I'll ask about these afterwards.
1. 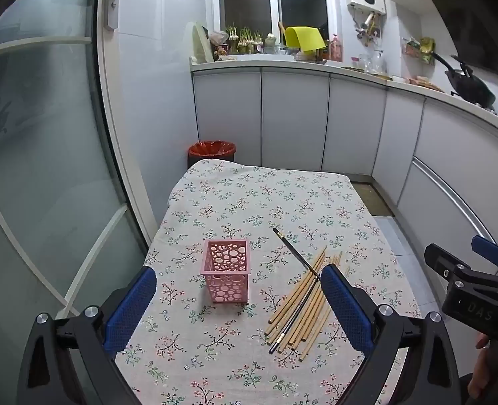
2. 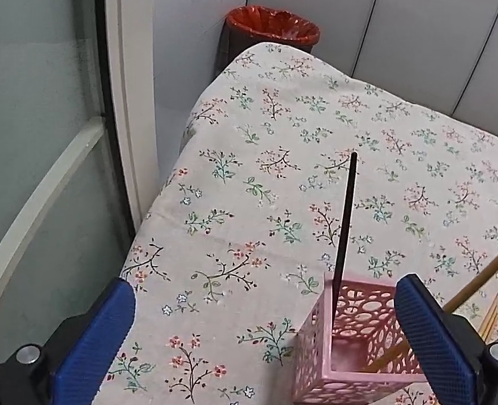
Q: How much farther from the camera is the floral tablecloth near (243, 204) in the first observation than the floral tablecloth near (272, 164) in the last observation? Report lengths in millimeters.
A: 169
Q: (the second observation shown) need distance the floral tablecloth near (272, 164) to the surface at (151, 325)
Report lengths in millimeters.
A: 246
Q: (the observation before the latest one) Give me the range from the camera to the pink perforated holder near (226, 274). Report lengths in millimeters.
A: 293
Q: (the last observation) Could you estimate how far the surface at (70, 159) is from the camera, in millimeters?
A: 228
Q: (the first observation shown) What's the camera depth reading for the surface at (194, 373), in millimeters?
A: 228
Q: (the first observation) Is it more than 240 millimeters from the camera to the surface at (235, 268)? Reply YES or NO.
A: YES
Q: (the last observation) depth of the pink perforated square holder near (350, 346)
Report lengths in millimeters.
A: 290
